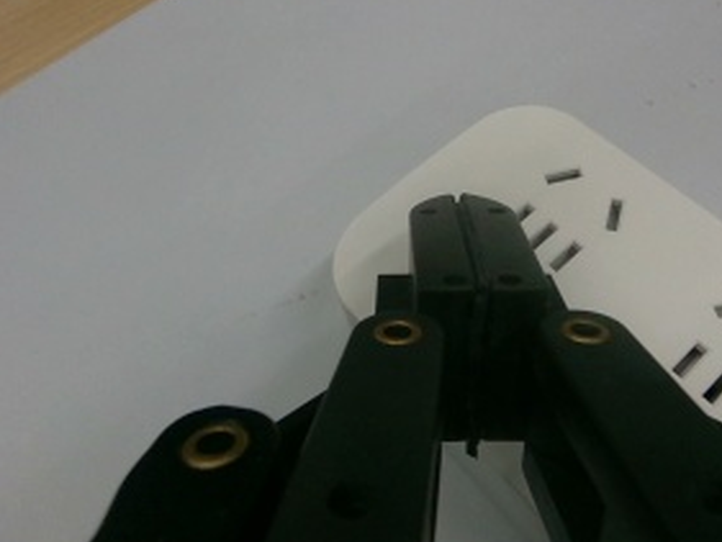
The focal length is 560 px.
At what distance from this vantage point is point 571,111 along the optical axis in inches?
6.30

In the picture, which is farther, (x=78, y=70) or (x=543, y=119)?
(x=78, y=70)

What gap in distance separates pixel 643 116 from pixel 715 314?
0.266 feet

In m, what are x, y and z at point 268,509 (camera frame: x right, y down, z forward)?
(-0.009, 0.025, 0.058)

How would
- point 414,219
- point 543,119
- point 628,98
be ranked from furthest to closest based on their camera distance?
1. point 628,98
2. point 543,119
3. point 414,219

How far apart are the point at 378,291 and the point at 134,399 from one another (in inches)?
3.23

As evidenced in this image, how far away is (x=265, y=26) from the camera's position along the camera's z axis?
0.650 ft

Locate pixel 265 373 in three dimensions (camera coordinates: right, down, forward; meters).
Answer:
(-0.023, 0.025, 0.140)

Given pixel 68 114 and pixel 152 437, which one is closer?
pixel 152 437

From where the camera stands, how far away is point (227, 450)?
0.204 ft

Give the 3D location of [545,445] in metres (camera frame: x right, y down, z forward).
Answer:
(0.026, 0.025, 0.076)

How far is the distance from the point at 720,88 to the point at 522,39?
0.203 ft

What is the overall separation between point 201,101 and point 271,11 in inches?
1.75

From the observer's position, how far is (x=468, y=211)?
0.326ft

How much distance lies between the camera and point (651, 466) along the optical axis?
0.051 meters

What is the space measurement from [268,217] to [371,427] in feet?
0.362

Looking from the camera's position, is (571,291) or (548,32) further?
(548,32)

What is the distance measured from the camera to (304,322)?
0.145 metres

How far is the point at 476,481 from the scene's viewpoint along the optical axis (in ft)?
0.389

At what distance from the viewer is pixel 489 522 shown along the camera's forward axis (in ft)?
0.379

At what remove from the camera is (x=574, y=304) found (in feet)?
0.335

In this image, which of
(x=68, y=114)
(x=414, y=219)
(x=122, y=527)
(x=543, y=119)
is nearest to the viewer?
(x=122, y=527)

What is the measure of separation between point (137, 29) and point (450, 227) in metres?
0.167
